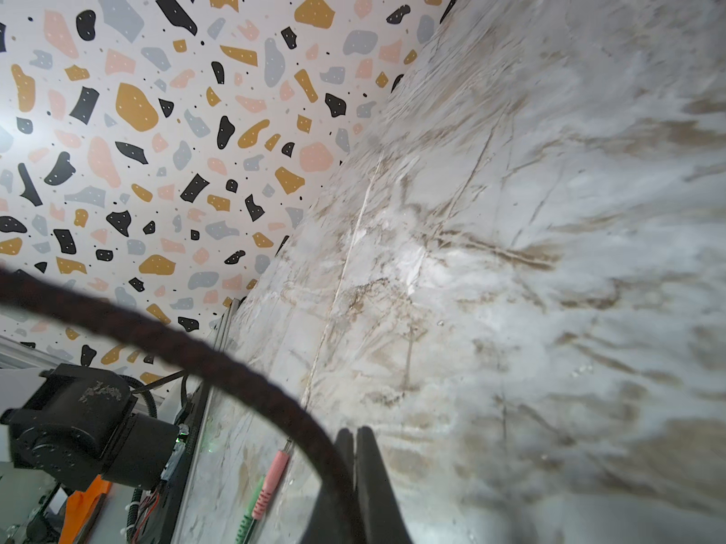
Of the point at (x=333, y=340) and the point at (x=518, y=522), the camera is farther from the point at (x=333, y=340).
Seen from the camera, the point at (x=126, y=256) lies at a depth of 55.6cm.
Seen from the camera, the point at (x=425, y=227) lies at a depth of 21.2cm.
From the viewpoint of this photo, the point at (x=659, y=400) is 8.3cm away.
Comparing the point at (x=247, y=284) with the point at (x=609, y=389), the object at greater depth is the point at (x=247, y=284).
